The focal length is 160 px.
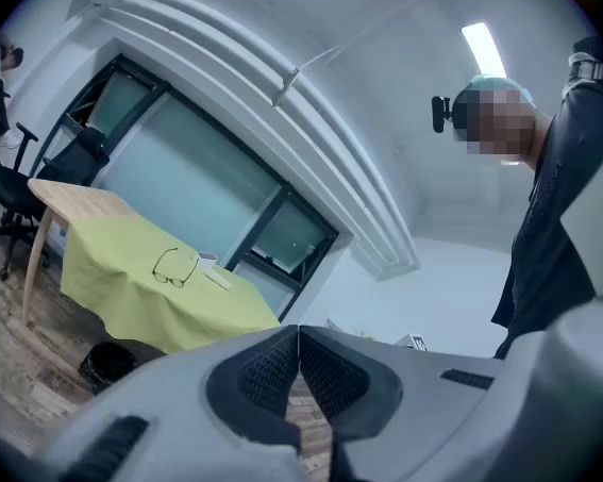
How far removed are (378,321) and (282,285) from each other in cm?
142.3

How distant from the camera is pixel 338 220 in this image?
1765 millimetres

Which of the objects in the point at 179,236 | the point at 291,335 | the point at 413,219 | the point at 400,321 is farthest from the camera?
the point at 413,219

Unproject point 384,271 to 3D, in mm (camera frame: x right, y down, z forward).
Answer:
(1308, 478, 2346)

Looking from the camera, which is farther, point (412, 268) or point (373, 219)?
point (412, 268)

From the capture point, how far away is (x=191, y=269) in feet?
2.476

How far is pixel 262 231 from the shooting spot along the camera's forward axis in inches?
63.17

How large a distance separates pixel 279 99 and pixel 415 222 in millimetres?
2681

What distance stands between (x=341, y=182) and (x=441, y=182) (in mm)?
1857

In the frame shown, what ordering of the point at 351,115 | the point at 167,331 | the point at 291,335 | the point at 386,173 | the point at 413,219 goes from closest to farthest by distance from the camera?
the point at 291,335 → the point at 167,331 → the point at 351,115 → the point at 386,173 → the point at 413,219

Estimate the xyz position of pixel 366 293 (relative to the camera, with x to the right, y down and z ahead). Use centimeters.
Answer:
(95.4, 75.9, 219.6)

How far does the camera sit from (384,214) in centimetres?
158.6

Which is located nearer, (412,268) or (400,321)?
(400,321)

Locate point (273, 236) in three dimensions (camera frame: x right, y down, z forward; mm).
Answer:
(-319, -50, 1836)

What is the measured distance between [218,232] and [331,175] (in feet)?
4.043

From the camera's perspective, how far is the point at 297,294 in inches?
75.66

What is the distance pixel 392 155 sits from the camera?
1.993 m

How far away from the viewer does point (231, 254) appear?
5.055ft

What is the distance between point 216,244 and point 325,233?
4.258 feet

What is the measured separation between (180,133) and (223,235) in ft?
3.580

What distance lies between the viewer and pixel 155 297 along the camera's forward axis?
0.394m

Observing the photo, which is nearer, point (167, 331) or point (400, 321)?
point (167, 331)

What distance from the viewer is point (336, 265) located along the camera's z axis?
1.778 metres
